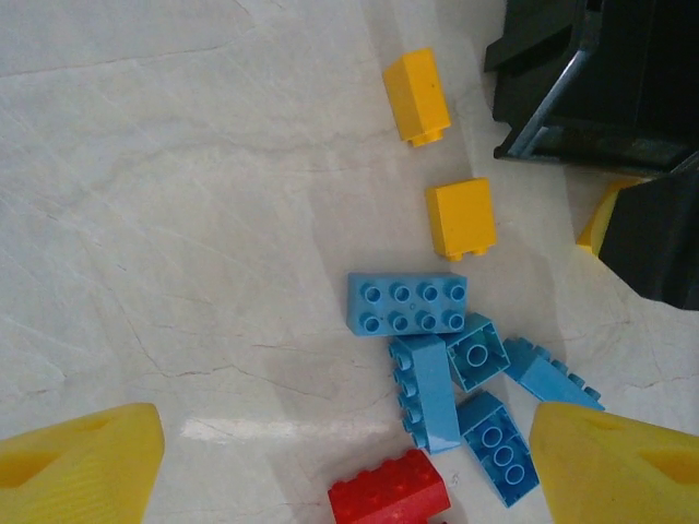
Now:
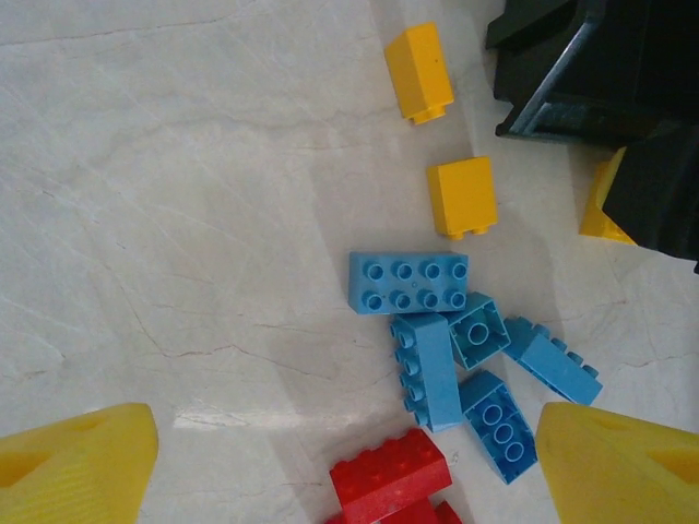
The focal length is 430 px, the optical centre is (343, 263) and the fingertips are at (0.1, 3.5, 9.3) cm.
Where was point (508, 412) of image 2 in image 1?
[508, 434]
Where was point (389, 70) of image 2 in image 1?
[387, 94]
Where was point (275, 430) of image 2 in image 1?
[274, 450]
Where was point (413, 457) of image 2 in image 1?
[411, 479]
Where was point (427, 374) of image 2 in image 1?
[425, 396]
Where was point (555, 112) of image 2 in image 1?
[553, 136]
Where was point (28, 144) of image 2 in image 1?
[33, 169]
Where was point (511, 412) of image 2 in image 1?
[511, 434]
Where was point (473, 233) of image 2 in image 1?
[472, 254]
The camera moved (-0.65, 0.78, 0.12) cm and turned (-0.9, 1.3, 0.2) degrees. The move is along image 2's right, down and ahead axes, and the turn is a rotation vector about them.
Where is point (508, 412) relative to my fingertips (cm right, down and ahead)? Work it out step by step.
In image 1: (508, 434)
Lens distortion: small
With the camera's turn undone = (508, 434) rotated by (0.9, -1.3, -0.2) degrees = (497, 424)
Parallax in y = 424 - 412 = 12 px
Pixels from centre = 424 - 263 = 161 px
Depth = (focal length * move down - pixels from centre * move ahead) / parallax = (430 * 0.78 - 161 * 0.12) / 12 = (335.4 - 19.32) / 12 = 316.08 / 12 = 26.3 cm
Right of the camera = (x - centre x) * depth / focal length = (508 - 343) * 26.3 / 430 = 10.1 cm
Down from the camera = (y - centre y) * depth / focal length = (412 - 263) * 26.3 / 430 = 9.1 cm
Offset = (right, down, depth) - fingertips = (10.1, 9.1, 26.3) - (0.1, 3.5, 9.3) = (10.0, 5.6, 17.0) cm
Would the fingertips close on that exact spot? no
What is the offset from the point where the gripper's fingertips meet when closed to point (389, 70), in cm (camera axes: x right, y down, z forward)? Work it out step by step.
In image 1: (387, 94)
Lens distortion: small
With the camera's turn undone = (387, 94) rotated by (0.9, -1.3, -0.2) degrees = (377, 86)
Parallax in y = 86 - 70 = 16 px
Pixels from centre = 86 - 263 = -177 px
Depth = (focal length * move down - pixels from centre * move ahead) / parallax = (430 * 0.78 - (-177) * 0.12) / 16 = (335.4 - (-21.24)) / 16 = 356.64 / 16 = 22.3 cm
Right of the camera = (x - centre x) * depth / focal length = (389 - 343) * 22.3 / 430 = 2.4 cm
Down from the camera = (y - centre y) * depth / focal length = (70 - 263) * 22.3 / 430 = -10.0 cm
Offset = (right, down, depth) - fingertips = (2.4, -10.0, 22.3) - (0.1, 3.5, 9.3) = (2.3, -13.5, 13.0) cm
Would the fingertips close on that exact spot? no
